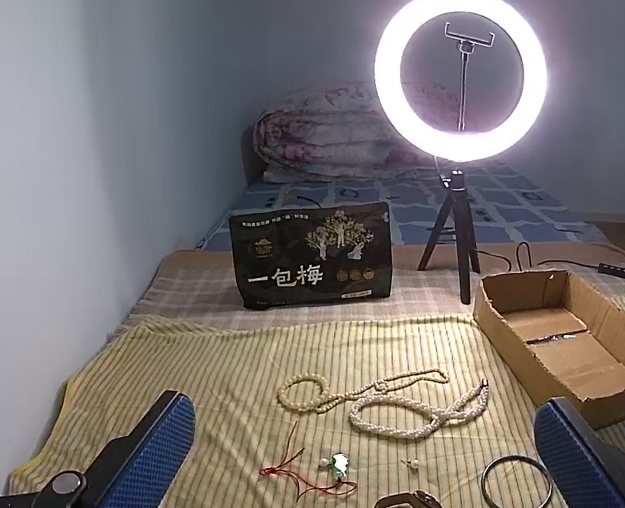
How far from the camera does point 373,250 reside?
608mm

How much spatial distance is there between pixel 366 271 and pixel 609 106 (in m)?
1.874

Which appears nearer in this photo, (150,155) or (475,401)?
(475,401)

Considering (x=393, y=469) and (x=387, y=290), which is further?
(x=387, y=290)

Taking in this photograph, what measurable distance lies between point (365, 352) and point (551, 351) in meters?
0.245

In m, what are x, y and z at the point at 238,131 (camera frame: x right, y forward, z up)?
(-0.242, 1.273, 0.392)

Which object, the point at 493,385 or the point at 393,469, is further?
the point at 493,385

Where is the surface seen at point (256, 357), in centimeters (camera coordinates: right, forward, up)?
(-7.2, 50.8, -13.0)

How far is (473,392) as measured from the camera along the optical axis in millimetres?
411

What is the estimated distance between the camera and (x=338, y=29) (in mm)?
1586

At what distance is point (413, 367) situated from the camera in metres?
0.470

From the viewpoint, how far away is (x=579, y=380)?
1.293 feet

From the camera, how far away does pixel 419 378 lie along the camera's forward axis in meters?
0.450

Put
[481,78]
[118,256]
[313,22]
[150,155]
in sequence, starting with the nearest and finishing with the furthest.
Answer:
[481,78] < [118,256] < [150,155] < [313,22]

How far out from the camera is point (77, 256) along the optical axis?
0.504 metres

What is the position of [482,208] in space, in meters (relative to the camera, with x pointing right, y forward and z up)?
(0.463, 1.061, 0.130)

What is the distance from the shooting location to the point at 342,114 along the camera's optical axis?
1290 millimetres

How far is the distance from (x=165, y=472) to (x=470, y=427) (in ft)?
1.194

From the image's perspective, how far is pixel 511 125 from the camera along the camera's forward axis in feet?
1.775

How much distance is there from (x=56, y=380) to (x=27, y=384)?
5.8 cm

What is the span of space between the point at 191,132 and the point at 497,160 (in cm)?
134.5

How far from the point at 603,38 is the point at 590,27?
0.093m

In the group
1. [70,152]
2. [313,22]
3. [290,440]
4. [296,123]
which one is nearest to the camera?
[290,440]
